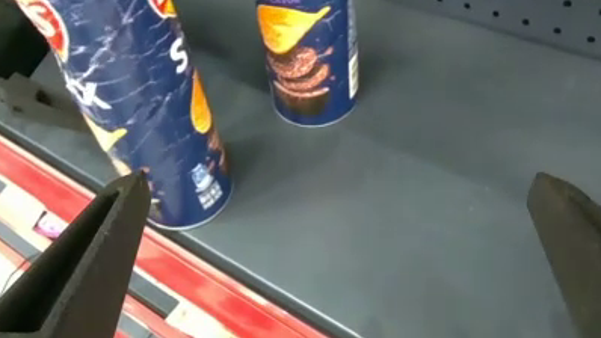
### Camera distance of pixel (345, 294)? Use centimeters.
Approx. 27.6cm.

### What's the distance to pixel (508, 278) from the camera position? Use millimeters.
Approx. 275mm.

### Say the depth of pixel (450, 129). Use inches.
Approx. 13.9in.

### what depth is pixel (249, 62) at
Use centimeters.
Approx. 42.6cm.

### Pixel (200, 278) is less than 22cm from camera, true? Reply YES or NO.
NO.

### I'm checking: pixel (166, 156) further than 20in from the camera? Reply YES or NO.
NO.

